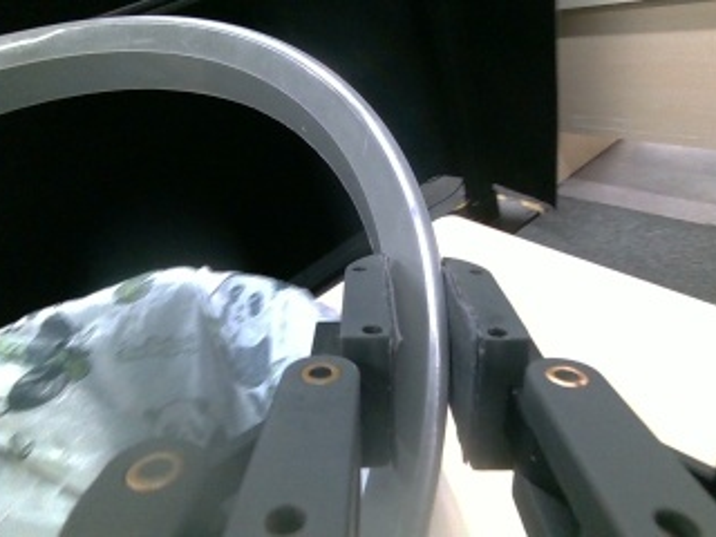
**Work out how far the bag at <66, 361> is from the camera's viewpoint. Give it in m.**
Estimated at 0.21 m.

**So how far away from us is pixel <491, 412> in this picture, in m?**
0.08 m, roughly.

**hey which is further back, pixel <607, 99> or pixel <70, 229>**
My answer is pixel <607, 99>.

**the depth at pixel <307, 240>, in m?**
Pixel <307, 240> sits about 1.63 m away.

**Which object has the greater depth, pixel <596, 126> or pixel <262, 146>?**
Pixel <596, 126> is further.

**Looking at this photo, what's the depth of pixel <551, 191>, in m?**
Pixel <551, 191> sits about 1.57 m away.

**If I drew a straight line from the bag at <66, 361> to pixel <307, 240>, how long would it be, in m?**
Around 1.43 m.

